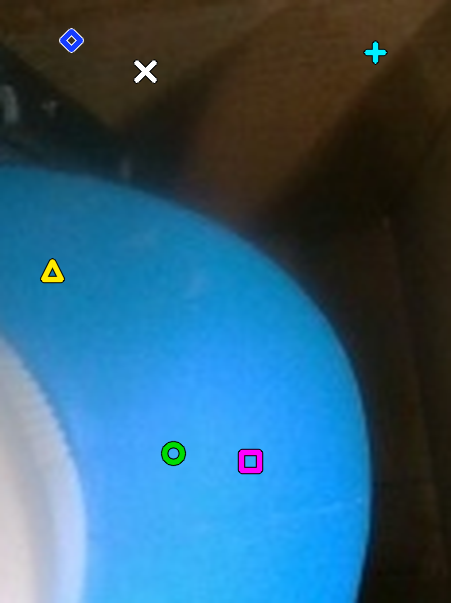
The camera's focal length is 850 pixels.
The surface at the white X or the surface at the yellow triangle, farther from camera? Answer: The surface at the white X
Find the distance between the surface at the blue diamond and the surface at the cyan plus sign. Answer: Approx. 44 mm
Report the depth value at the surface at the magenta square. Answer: Approx. 76 mm
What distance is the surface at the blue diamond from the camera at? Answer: Approx. 89 mm
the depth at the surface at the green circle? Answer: Approx. 74 mm
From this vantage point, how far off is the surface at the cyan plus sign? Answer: Approx. 114 mm
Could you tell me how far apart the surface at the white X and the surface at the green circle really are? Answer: Approx. 46 mm
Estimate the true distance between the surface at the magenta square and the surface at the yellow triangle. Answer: Approx. 25 mm
